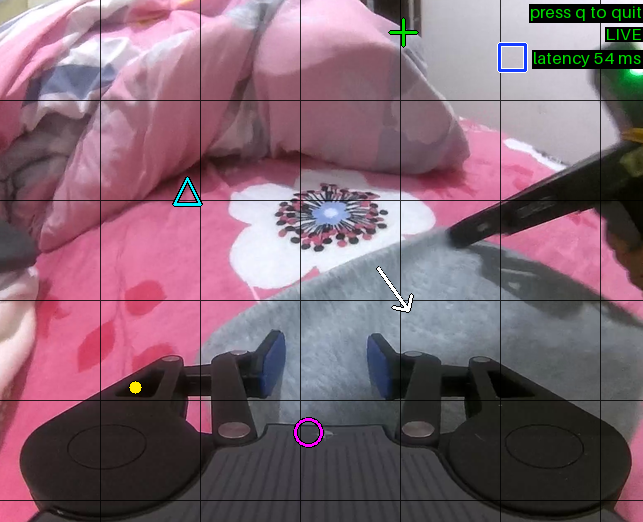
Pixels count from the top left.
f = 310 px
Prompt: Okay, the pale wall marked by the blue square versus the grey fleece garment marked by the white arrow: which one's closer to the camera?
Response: the grey fleece garment

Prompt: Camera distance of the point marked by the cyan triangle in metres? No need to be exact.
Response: 0.42m

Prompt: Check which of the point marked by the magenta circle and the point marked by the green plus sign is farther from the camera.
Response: the point marked by the green plus sign

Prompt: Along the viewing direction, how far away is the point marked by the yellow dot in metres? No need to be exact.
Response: 0.07m

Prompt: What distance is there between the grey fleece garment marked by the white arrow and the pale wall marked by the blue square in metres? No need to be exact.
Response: 1.69m

